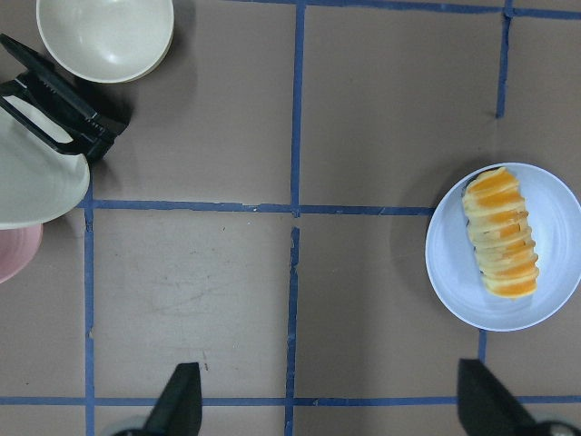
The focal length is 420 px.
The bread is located 0.38 m from the end effector's fingertips.
